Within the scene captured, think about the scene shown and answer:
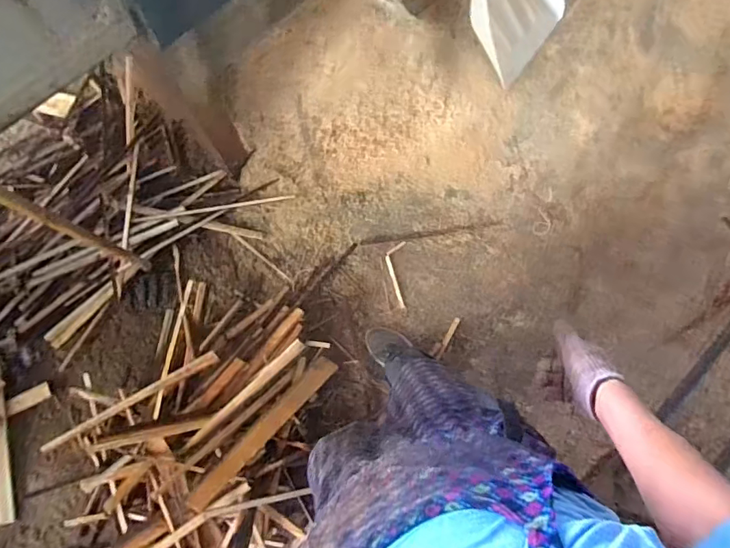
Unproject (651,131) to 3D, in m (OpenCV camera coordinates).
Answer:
(1.027, -0.512, 1.731)

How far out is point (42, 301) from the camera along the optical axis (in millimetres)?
1409

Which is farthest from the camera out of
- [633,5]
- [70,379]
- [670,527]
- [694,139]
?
[633,5]

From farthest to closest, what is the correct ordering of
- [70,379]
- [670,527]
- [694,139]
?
[694,139] → [70,379] → [670,527]

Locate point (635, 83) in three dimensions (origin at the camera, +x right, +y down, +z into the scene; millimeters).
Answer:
(1012, -712, 1808)

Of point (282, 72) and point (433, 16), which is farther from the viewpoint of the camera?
point (433, 16)

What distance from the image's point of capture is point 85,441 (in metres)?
1.23

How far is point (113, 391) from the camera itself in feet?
4.51

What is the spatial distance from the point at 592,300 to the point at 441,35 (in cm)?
115.2

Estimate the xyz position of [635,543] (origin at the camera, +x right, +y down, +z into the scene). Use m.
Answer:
(0.152, 0.151, 0.271)

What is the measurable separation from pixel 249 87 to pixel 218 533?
122.6 centimetres

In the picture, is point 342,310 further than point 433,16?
No

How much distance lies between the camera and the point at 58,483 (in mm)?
1260

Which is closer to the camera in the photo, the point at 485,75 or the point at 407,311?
the point at 407,311

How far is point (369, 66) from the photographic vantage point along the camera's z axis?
1.54 meters

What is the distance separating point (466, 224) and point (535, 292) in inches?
12.31

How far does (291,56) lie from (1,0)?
746 mm

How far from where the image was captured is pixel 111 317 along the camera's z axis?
1448 millimetres

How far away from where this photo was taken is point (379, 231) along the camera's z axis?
1.60 metres

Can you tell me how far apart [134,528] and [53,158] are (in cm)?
116.4

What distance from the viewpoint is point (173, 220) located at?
150.9 cm

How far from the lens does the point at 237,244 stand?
5.128ft

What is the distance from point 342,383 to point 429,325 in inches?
12.67
